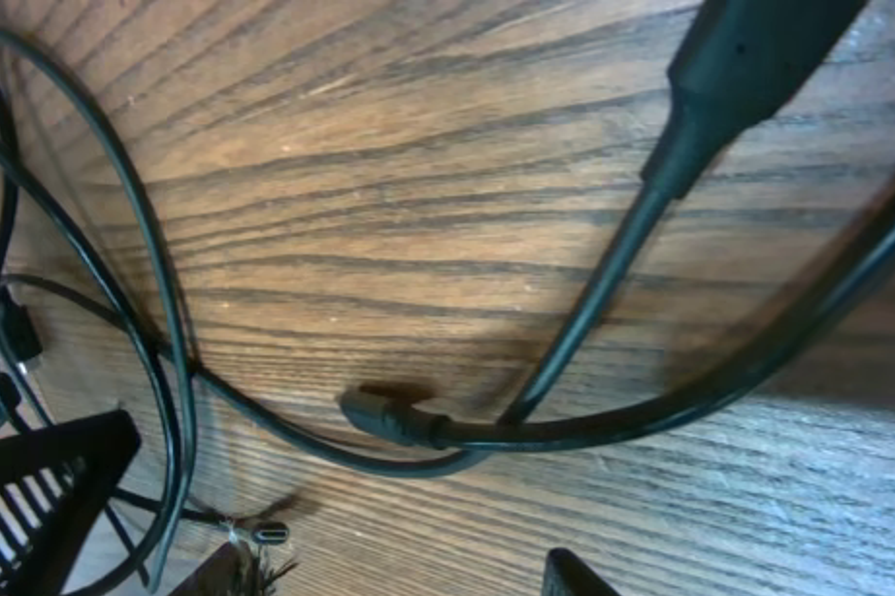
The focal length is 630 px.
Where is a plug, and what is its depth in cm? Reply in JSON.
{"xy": [758, 41], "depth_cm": 7.0}
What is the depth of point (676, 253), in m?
0.095
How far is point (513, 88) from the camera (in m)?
0.098
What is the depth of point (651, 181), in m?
0.088
